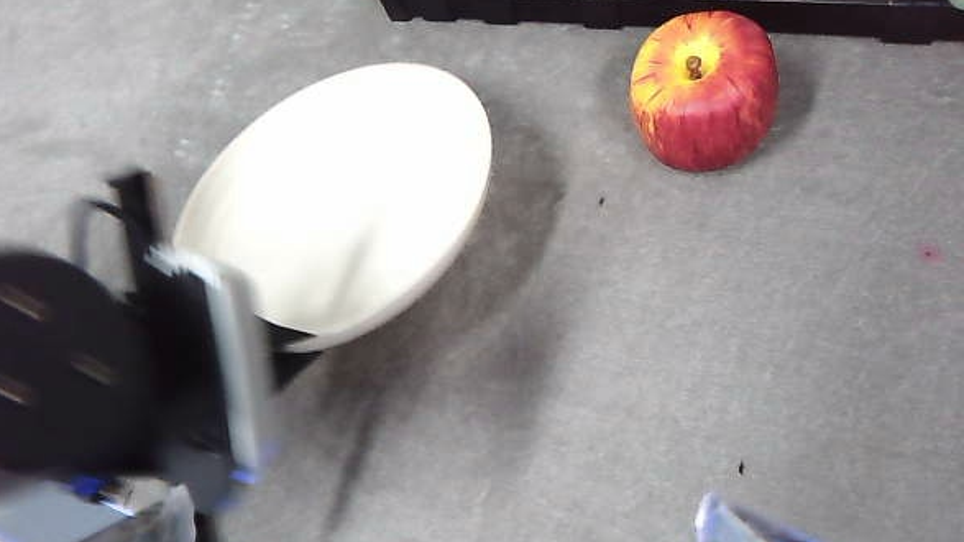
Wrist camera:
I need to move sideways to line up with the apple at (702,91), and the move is 11.7 centimetres right.
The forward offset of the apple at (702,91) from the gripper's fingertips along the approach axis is 25.3 centimetres.
